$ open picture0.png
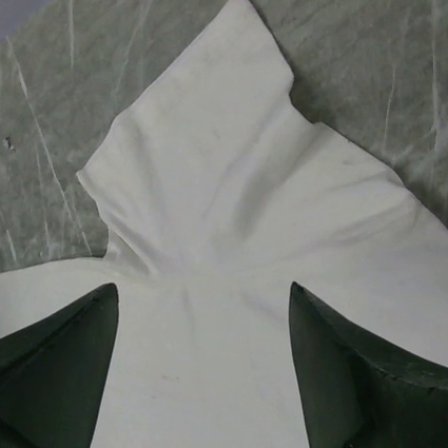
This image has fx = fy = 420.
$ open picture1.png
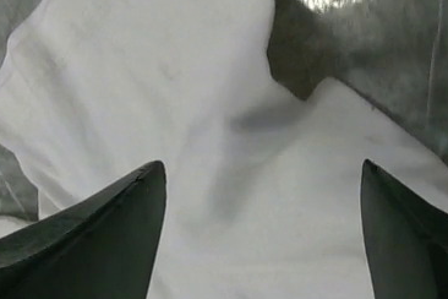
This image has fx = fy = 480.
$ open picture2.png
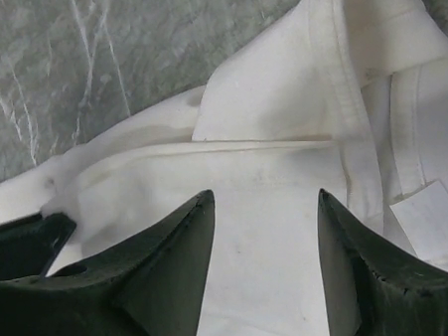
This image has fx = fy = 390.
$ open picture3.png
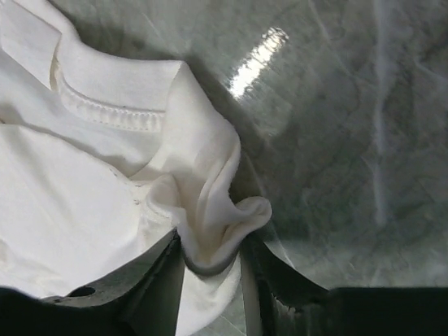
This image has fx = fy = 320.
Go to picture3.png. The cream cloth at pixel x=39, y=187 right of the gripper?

no

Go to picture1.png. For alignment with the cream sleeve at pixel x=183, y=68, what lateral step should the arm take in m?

I need to move sideways to line up with the cream sleeve at pixel x=183, y=68, and the move is 0.033m to the left.

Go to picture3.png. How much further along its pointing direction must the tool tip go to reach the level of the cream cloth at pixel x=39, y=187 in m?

Along the gripper's pointing direction, the cream cloth at pixel x=39, y=187 lies ahead of the fingertips by 0.044m.

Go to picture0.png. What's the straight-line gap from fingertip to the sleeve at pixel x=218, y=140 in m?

The gap from the gripper tips to the sleeve at pixel x=218, y=140 is around 0.148m.

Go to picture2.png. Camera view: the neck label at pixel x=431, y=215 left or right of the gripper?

The neck label at pixel x=431, y=215 is positioned to the gripper's right.

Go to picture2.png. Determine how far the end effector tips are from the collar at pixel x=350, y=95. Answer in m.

From the end effector fingertips to the collar at pixel x=350, y=95 it is 0.051m.

